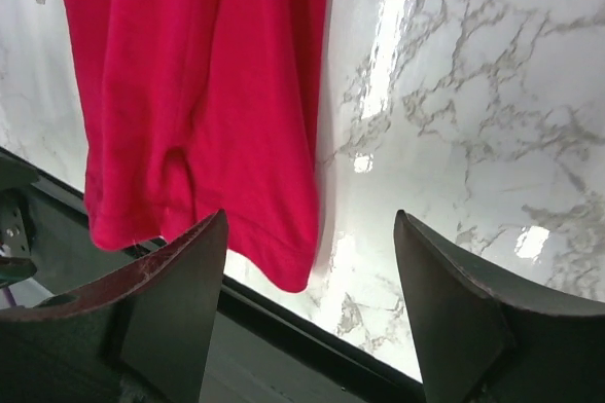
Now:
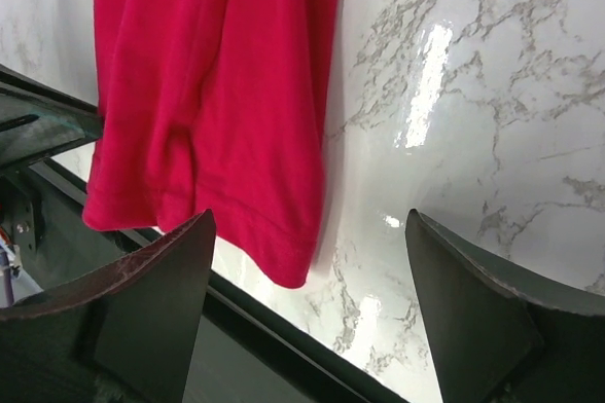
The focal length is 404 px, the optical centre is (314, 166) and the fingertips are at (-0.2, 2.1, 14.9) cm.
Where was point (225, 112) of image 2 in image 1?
[219, 137]
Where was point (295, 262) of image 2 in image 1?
[298, 272]
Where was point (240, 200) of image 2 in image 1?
[240, 215]
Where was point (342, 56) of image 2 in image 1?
[329, 94]
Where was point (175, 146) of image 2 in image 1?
[172, 166]
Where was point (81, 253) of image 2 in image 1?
[79, 253]
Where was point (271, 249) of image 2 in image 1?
[275, 260]
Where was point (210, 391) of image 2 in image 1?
[224, 368]
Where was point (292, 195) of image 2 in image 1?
[290, 212]
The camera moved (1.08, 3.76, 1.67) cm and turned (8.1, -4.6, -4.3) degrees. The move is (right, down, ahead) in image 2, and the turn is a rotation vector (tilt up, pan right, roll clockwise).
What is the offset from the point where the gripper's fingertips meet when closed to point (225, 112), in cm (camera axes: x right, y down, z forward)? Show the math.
Same point in image 1: (219, 137)
Lens distortion: small
Without the rotation = (219, 137) rotated by (-8.1, 4.6, 4.3) degrees = (253, 188)
Shift in y = 188 - 112 = 76 px
Pixels from centre = 188 - 166 = 22 px
Depth = (focal length * move down - pixels from centre * move ahead) / shift = (404 * 3.76 - 22 * 1.67) / 76 = (1519.04 - 36.74) / 76 = 1482.3 / 76 = 19.5 cm
Right of the camera = (x - centre x) * depth / focal length = (225 - 314) * 19.5 / 404 = -4.3 cm
Down from the camera = (y - centre y) * depth / focal length = (112 - 166) * 19.5 / 404 = -2.6 cm
From the fingertips = (right, down, depth) - fingertips = (-4.3, -2.6, 19.5) - (-0.2, 2.1, 14.9) = (-4.1, -4.7, 4.6) cm
Would closing now pinch that exact spot? no
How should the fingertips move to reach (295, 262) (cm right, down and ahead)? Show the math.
Same point in image 1: (298, 272)
Lens distortion: small
Without the rotation = (298, 272) rotated by (-8.1, 4.6, 4.3) degrees = (320, 335)
Shift in y = 335 - 262 = 73 px
Pixels from centre = 335 - 166 = 169 px
Depth = (focal length * move down - pixels from centre * move ahead) / shift = (404 * 3.76 - 169 * 1.67) / 73 = (1519.04 - 282.23) / 73 = 1236.81 / 73 = 16.9 cm
Right of the camera = (x - centre x) * depth / focal length = (295 - 314) * 16.9 / 404 = -0.8 cm
Down from the camera = (y - centre y) * depth / focal length = (262 - 166) * 16.9 / 404 = 4.0 cm
From the fingertips = (right, down, depth) - fingertips = (-0.8, 4.0, 16.9) - (-0.2, 2.1, 14.9) = (-0.6, 1.9, 2.0) cm
Would closing now pinch that exact spot? no
